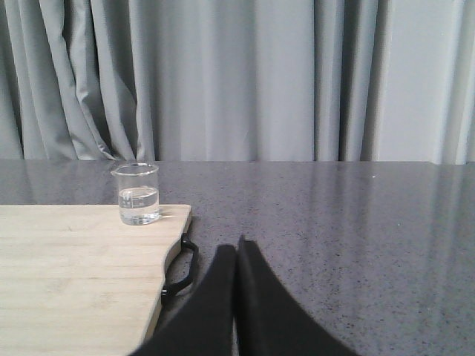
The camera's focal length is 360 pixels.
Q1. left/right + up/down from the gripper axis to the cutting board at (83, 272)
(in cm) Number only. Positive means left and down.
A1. (13.1, 12.0)

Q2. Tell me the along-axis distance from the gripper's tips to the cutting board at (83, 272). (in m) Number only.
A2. 0.164

